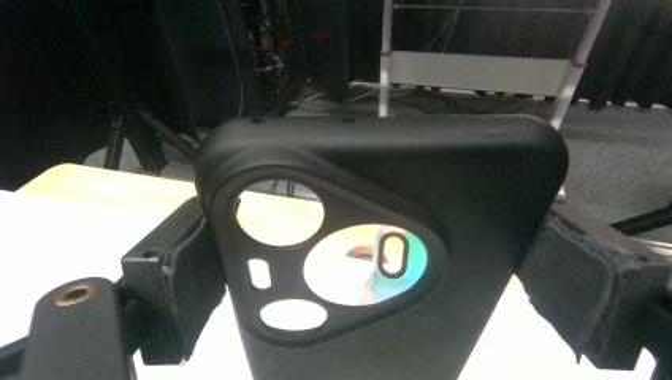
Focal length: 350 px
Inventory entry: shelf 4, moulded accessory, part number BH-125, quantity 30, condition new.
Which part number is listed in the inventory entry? BH-125
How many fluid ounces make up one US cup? One US cup is made up of 8 US fluid ounces.
How far back from the lens is the point at column 406, row 206 (cm)? 7.3
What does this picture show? A black phone case with camera cutouts is held between two dark gripper fingers above a pale table, with a cluttered, dark-curtained room behind.
what is distance of the case @ column 442, row 206 to the camera
(Unit: cm) 7.5
Looking at this photo, what's the depth of the point at column 498, row 68 (cm)? 141.7
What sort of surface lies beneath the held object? A pale tabletop
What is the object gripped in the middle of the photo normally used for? It is used to protect a smartphone from knocks and scratches.
